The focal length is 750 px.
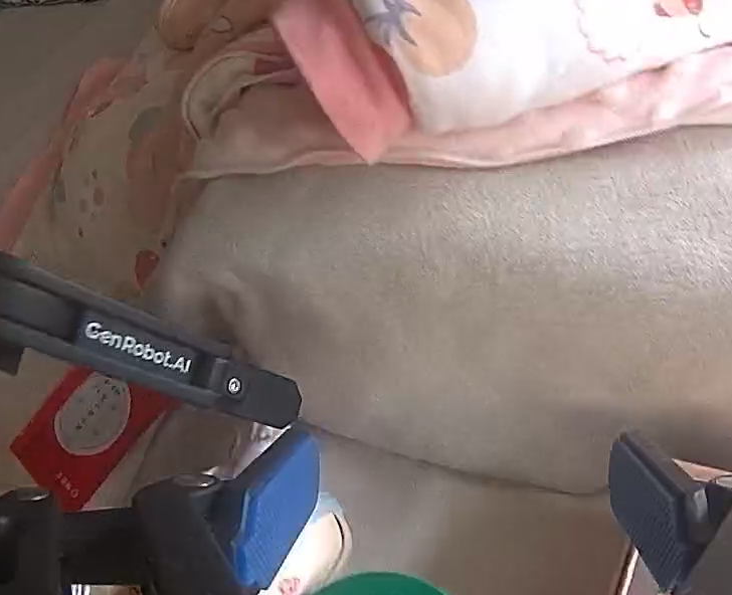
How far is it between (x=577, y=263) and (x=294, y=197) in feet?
0.333

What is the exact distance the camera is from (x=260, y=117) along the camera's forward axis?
0.889ft

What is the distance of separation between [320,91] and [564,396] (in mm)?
135

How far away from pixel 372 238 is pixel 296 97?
0.061 metres

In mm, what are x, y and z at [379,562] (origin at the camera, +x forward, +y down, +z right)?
(303, 111, 4)

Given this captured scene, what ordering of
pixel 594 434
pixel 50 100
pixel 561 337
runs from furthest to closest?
1. pixel 50 100
2. pixel 594 434
3. pixel 561 337

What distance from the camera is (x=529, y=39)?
0.200 m

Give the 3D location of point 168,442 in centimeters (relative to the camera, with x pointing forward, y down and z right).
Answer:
(36.1, 7.2, -9.9)

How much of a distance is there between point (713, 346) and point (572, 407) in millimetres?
59

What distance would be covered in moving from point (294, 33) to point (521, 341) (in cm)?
12.4

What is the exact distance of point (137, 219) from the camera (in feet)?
1.603

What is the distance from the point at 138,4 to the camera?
80.8 centimetres

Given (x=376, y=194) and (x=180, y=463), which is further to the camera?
(x=180, y=463)

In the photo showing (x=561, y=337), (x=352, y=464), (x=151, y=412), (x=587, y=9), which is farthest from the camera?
(x=151, y=412)

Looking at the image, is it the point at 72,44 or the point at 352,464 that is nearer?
the point at 352,464

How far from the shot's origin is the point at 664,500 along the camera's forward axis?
0.100 m

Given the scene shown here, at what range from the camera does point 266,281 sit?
0.270m

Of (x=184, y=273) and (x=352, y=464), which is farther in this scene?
(x=352, y=464)

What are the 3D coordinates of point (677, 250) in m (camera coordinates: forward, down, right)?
(0.220, -0.014, 0.097)

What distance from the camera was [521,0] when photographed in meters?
0.197

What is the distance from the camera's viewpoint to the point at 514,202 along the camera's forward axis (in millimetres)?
239

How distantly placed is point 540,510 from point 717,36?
199 millimetres

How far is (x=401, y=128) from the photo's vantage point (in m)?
0.220
